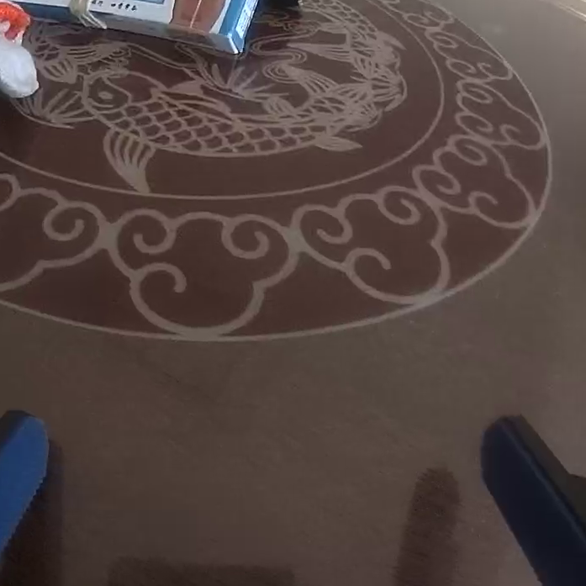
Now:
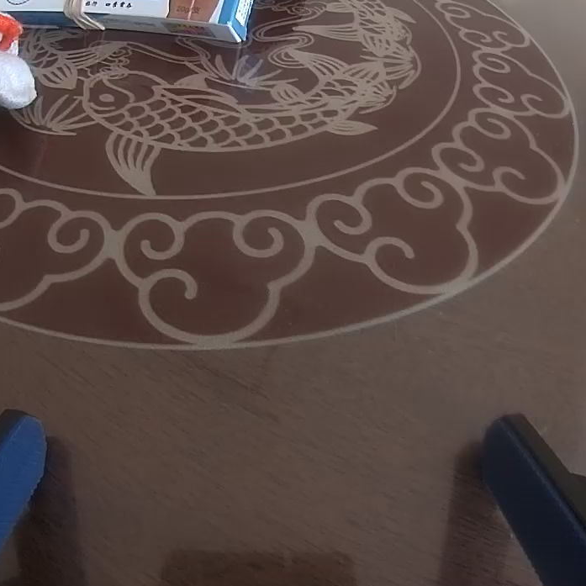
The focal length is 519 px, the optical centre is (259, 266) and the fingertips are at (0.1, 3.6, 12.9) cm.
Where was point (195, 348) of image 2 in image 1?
[182, 338]
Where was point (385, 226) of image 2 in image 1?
[364, 238]
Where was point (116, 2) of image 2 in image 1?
[122, 3]
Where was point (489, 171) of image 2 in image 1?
[465, 194]
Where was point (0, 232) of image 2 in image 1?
out of view
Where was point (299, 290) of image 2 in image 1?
[282, 291]
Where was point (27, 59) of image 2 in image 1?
[30, 50]
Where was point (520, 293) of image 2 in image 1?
[487, 309]
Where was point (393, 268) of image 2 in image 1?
[369, 277]
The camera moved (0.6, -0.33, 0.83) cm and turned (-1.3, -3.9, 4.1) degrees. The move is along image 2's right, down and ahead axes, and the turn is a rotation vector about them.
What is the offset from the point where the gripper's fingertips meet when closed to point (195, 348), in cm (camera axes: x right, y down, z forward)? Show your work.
In image 1: (182, 338)
Lens distortion: small
Without the rotation = (182, 338) rotated by (1.3, 3.9, -4.1) degrees = (223, 330)
Parallax in x = 223 − 195 = 28 px
Pixels from centre = 223 − 259 = -36 px
Depth = (focal length × move right − pixels from centre × move ahead) / parallax = (519 × 0.6 − (-36) × 0.83) / 28 = (311.4 − (-29.88)) / 28 = 341.28 / 28 = 12.2 cm
Right of the camera = (x − centre x) × depth / focal length = (195 − 259) × 12.2 / 519 = -1.5 cm
Down from the camera = (y − centre y) × depth / focal length = (348 − 266) × 12.2 / 519 = 1.9 cm
Offset = (right, down, depth) − fingertips = (-1.5, 1.9, 12.2) − (0.1, 3.6, 12.9) = (-1.6, -1.7, -0.7) cm
Would closing now pinch that exact spot? no
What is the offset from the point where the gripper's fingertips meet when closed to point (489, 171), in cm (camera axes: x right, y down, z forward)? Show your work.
In image 1: (465, 194)
Lens distortion: too large to triangulate
Depth by eye ≈ 16.7 cm
Right of the camera ≈ 8.1 cm
Down from the camera ≈ -3.3 cm
Offset = (right, down, depth) − fingertips = (8.1, -3.3, 16.7) − (0.1, 3.6, 12.9) = (8.0, -6.9, 3.8) cm
Would closing now pinch that exact spot? no
